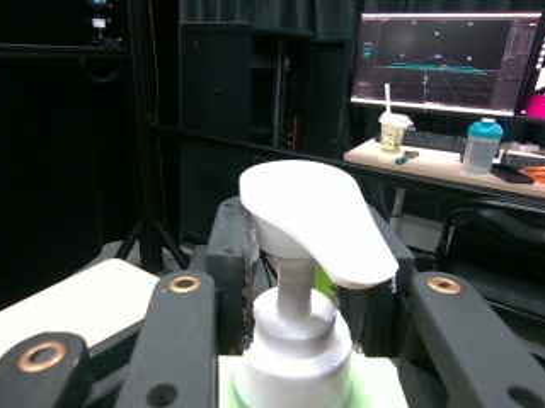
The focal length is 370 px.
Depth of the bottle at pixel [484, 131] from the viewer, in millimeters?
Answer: Depth: 1034 mm.
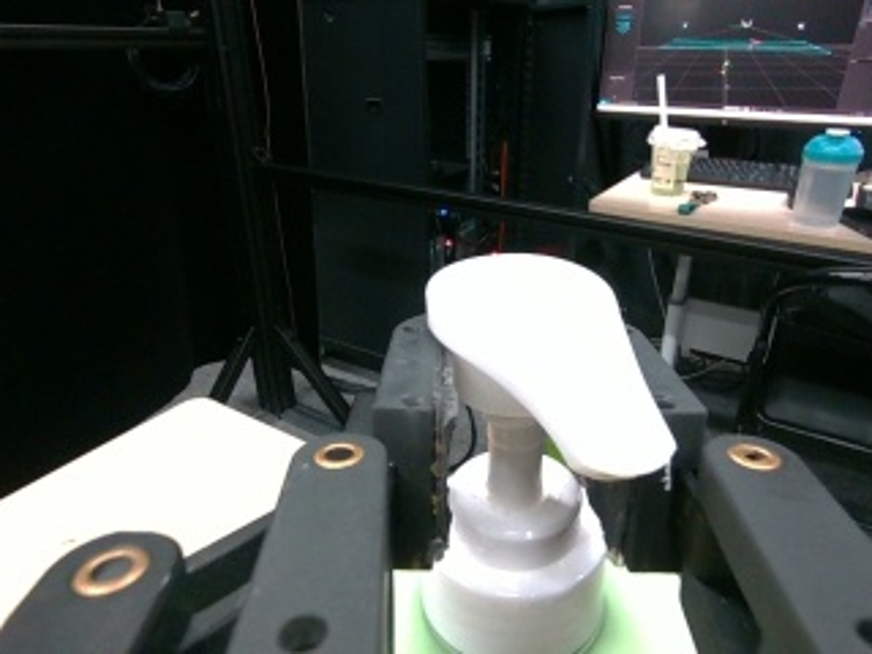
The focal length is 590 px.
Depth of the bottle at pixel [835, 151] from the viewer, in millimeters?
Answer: Depth: 954 mm.
